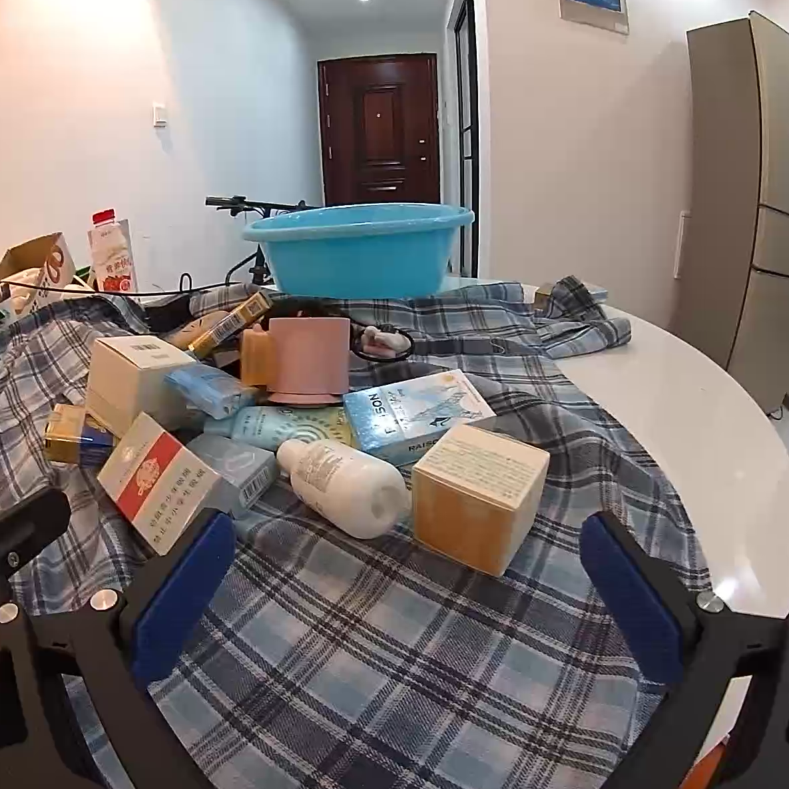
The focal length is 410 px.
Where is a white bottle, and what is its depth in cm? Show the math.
Pixel: (346, 481)
Endpoints: (320, 514), (364, 452)
Apparent size = √((364 − 320)² + (514 − 452)²) = 76 px
Real size ≈ 3.7 cm
Distance = focal length × real size / apparent size = 410 × 3.7 / 76 = 20.0 cm
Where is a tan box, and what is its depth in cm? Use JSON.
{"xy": [478, 497], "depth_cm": 15.9}
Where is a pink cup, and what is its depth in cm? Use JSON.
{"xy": [308, 364], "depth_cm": 28.2}
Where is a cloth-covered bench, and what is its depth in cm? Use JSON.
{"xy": [612, 463], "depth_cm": 20.7}
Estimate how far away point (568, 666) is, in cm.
13.3
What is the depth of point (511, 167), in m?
1.39
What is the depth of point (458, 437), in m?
0.19
